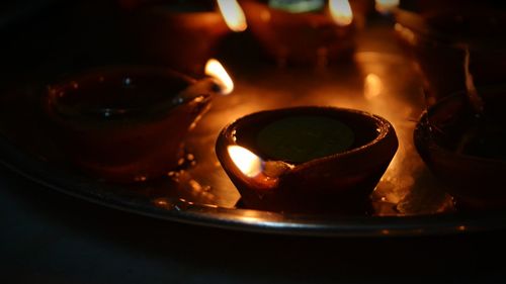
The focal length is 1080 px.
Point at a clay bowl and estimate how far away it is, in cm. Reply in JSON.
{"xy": [311, 171], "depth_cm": 37.7}
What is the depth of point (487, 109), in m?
0.422
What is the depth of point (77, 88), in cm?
45.0
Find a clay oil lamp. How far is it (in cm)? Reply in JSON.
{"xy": [129, 117], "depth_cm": 41.9}
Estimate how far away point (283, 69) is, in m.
0.558
